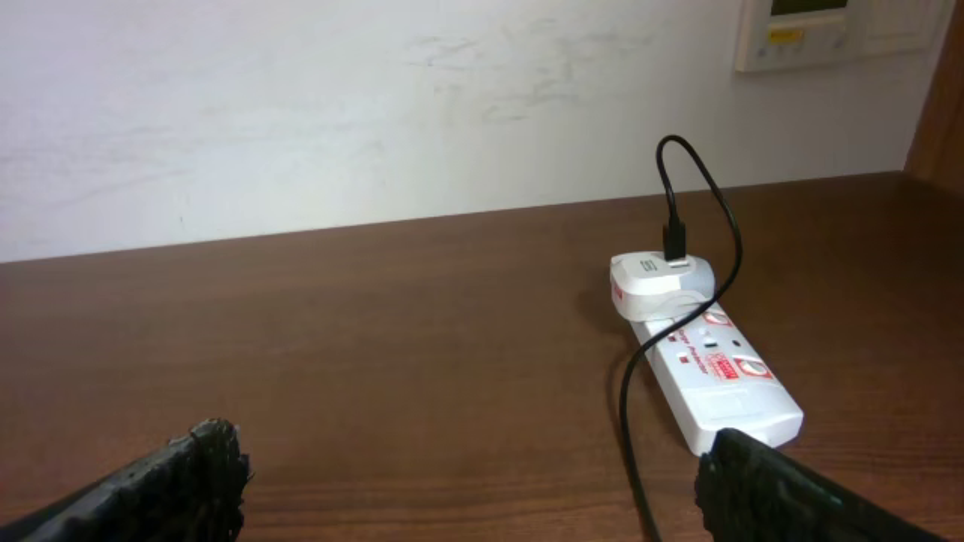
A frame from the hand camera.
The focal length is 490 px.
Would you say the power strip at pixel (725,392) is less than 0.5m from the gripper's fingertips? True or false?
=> true
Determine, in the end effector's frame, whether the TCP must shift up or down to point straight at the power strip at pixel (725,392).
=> down
